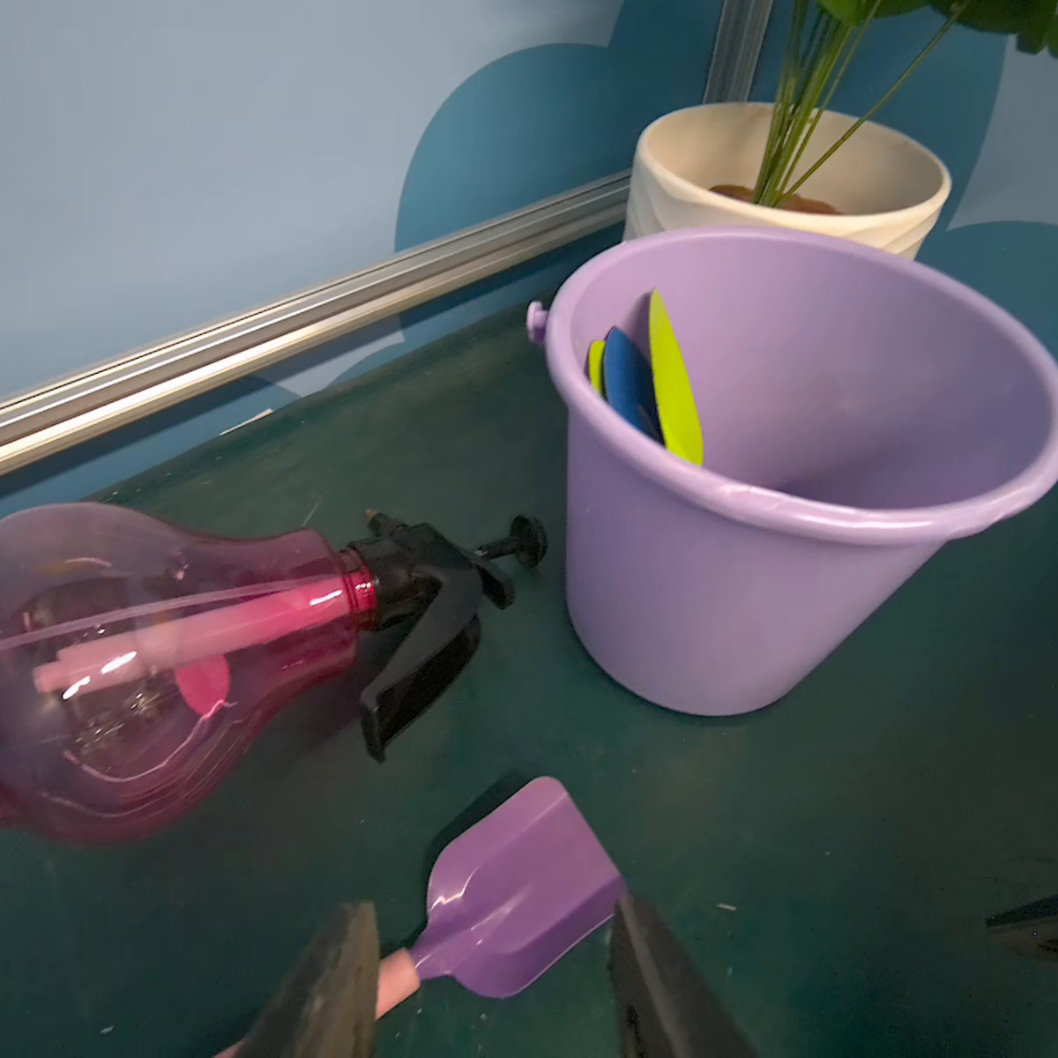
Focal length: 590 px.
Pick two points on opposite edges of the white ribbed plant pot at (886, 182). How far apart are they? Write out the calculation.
True size: about 19.2 cm
Edge pixels: (633, 166), (949, 188)
Apparent size = sqrt((949 - 633)^2 + (188 - 166)^2) = 317 px
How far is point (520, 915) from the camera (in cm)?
27.4
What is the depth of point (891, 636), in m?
0.372
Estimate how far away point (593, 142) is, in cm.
55.8
